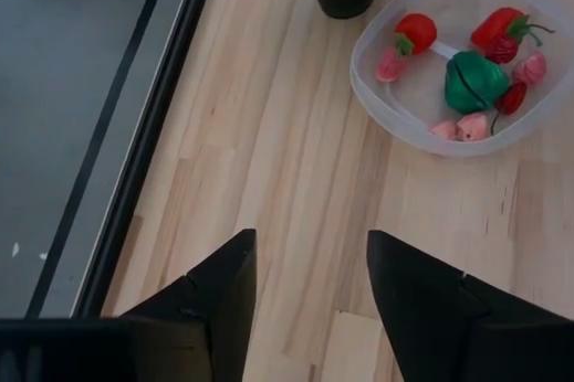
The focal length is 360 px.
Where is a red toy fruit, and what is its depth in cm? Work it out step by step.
Pixel: (416, 29)
Endpoints: (414, 13), (417, 53)
Apparent size = √((417 − 414)² + (53 − 13)²) = 40 px
Real size ≈ 3.8 cm
Distance from the camera = focal length × real size / apparent size = 360 × 3.8 / 40 = 34.2 cm
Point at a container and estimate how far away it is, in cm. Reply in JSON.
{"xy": [404, 104], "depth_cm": 36.2}
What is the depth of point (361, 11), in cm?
40.8
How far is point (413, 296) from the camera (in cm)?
7.8
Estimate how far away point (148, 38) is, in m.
1.733
